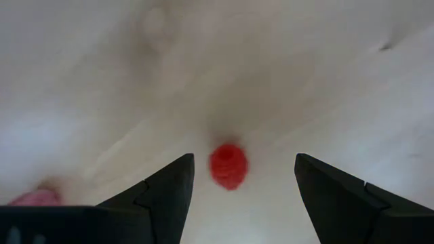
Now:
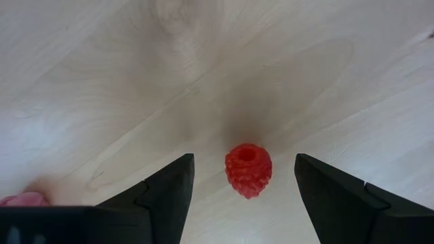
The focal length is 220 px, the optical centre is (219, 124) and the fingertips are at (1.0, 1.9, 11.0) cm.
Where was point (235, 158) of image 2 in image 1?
[216, 158]
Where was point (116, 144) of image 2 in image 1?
[114, 146]
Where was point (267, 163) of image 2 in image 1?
[244, 161]
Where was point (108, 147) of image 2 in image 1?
[107, 149]
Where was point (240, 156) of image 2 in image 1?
[220, 156]
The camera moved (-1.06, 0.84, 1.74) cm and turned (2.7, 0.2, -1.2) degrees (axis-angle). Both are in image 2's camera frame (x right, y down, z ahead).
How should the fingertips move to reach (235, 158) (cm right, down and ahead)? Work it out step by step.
In image 1: (216, 158)
Lens distortion: small
With the camera's turn undone = (216, 158) rotated by (-2.7, -0.2, 1.2) degrees = (214, 169)
Shift in x = 214 − 235 = -21 px
Pixels from centre = 214 − 219 = -5 px
Depth = (focal length × move right − pixels from centre × move ahead) ÷ shift = (220 × (-1.06) − (-5) × 1.74) ÷ (-21) = (-233.2 − (-8.7)) ÷ (-21) = -224.5 ÷ (-21) = 10.7 cm
Right of the camera = (x − centre x) × depth ÷ focal length = (235 − 219) × 10.7 ÷ 220 = 0.8 cm
Down from the camera = (y − centre y) × depth ÷ focal length = (158 − 124) × 10.7 ÷ 220 = 1.7 cm
Offset = (right, down, depth) − fingertips = (0.8, 1.7, 10.7) − (1.0, 1.9, 11.0) = (-0.2, -0.2, -0.3) cm
Is that point where the fingertips would close? yes
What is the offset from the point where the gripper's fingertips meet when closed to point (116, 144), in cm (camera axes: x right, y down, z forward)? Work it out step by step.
In image 1: (114, 146)
Lens distortion: small, but the point shifts too little to triangulate reliably
Estimated depth ≈ 11.9 cm
Right of the camera = (x − centre x) × depth ÷ focal length = (116 − 219) × 11.9 ÷ 220 = -5.6 cm
Down from the camera = (y − centre y) × depth ÷ focal length = (144 − 124) × 11.9 ÷ 220 = 1.1 cm
Offset = (right, down, depth) − fingertips = (-5.6, 1.1, 11.9) − (1.0, 1.9, 11.0) = (-6.6, -0.8, 0.9) cm
Is that point where the fingertips would close? no
